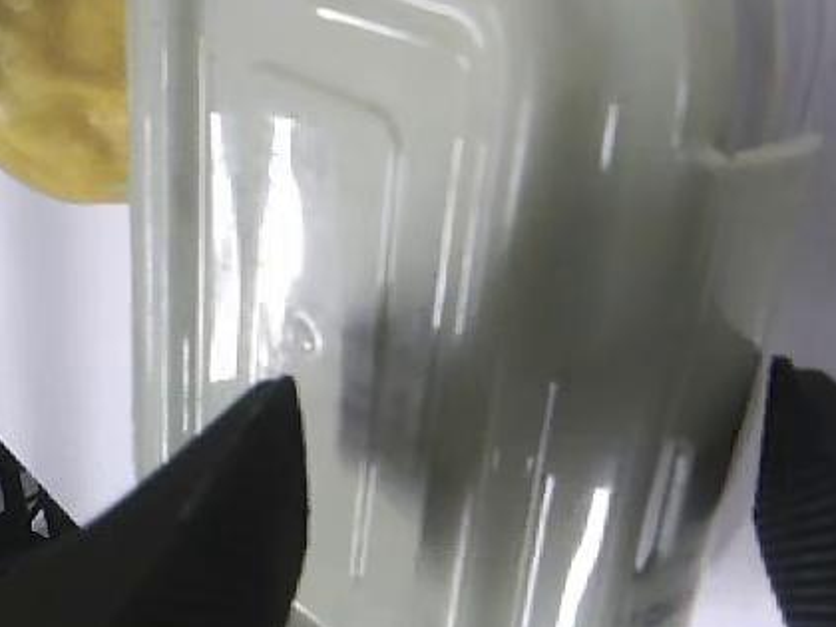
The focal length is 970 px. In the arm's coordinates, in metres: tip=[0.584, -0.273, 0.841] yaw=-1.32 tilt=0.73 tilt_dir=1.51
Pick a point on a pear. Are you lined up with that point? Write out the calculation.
Pear: at (22, 14)
Spot straight below the gripper: (732, 335)
Gap right in the picture ≈ -0.124 m
Gap up in the picture ≈ 0.051 m
Picture right, in the arm's axes = (cos(yaw), sin(yaw)) = (cos(-1.32), sin(-1.32)) = (0.248, -0.969)
Picture up, in the arm's axes = (-sin(yaw), cos(yaw)) = (0.969, 0.248)
Move = gap right × picture right + gap up × picture up = -0.124 × (0.248, -0.969) + 0.051 × (0.969, 0.248) = (0.019, 0.133) m
Goal = tip + move = (0.584, -0.273) + (0.019, 0.133) = (0.603, -0.140) m
Distance to move = √(0.019² + 0.133²) = 0.134 m
Lined up (within 0.02 m)? 0.134 ≥ 0.02, so no
